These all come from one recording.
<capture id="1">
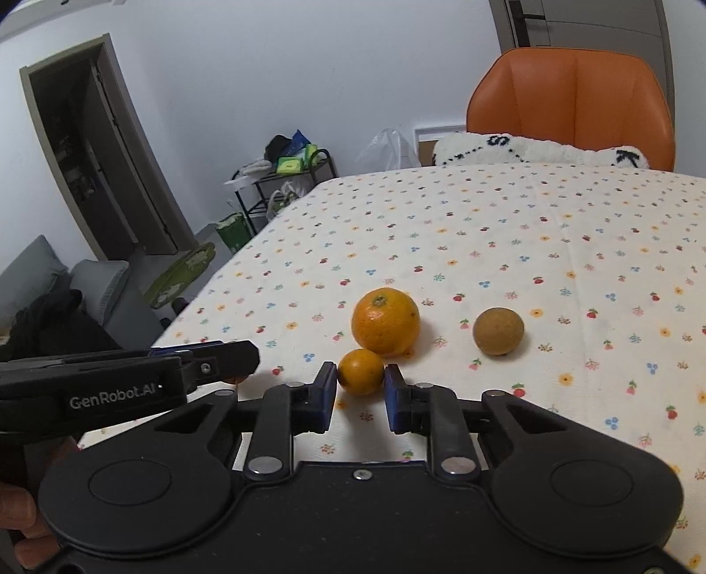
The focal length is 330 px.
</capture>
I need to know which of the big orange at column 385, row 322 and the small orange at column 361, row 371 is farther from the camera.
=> the big orange
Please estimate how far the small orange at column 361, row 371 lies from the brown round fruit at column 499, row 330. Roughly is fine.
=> about 74 mm
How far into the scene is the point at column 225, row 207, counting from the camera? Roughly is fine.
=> about 2336 mm
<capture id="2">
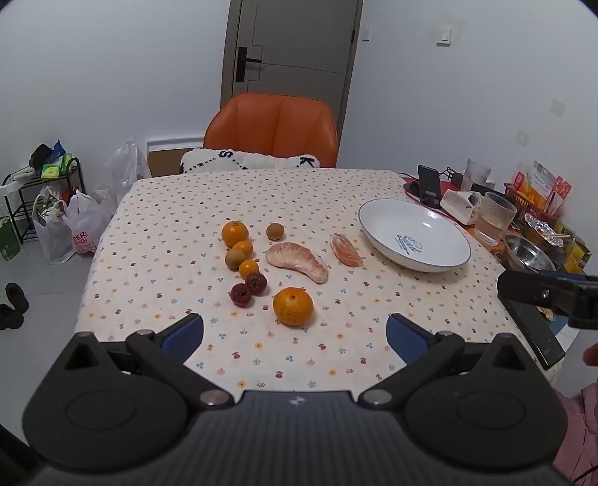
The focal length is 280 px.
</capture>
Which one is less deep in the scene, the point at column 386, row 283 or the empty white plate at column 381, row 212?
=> the point at column 386, row 283
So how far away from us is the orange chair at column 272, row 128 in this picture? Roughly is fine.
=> about 944 mm
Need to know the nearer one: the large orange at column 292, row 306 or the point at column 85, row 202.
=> the large orange at column 292, row 306
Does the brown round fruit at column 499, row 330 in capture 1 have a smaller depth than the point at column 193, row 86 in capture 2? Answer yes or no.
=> yes
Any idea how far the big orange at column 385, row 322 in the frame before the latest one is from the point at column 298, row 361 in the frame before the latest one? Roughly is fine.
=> about 67 mm
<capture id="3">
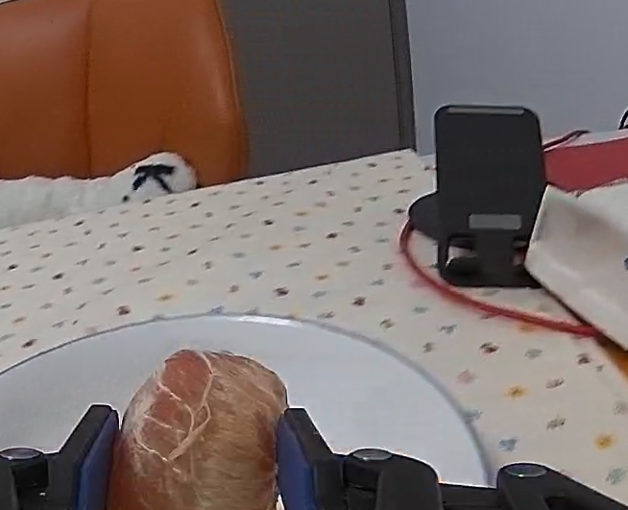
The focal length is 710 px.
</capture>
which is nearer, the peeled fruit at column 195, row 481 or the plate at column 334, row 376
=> the peeled fruit
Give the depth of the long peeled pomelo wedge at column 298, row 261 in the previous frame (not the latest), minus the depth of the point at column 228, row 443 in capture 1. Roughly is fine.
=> 296 mm
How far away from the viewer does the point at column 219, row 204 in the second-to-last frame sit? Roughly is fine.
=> about 497 mm
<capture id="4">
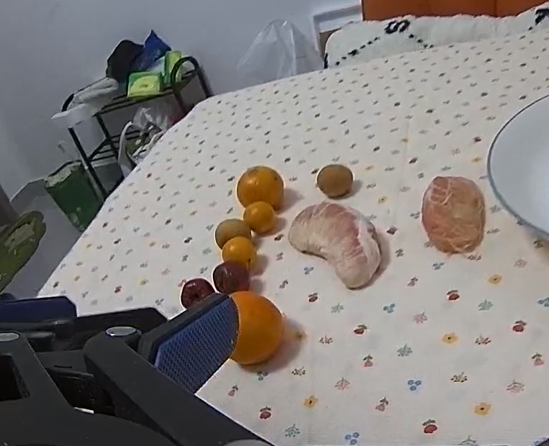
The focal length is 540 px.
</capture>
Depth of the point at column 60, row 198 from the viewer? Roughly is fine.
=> about 2262 mm
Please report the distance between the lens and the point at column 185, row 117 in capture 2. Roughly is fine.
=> about 1534 mm
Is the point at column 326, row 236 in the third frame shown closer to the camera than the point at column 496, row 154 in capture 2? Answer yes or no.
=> yes
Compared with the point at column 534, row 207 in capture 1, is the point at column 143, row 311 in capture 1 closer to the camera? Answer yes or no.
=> no
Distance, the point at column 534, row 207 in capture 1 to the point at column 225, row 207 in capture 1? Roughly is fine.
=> about 2467 mm
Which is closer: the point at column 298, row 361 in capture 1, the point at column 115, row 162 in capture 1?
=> the point at column 298, row 361 in capture 1
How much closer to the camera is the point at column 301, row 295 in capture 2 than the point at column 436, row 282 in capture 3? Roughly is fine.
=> 86 mm
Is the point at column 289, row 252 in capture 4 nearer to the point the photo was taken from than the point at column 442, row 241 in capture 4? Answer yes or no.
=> no
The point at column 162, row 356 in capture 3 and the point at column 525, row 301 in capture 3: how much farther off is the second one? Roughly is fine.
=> about 66 mm
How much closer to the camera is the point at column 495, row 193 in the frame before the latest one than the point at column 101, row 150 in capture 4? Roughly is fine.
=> 1976 mm
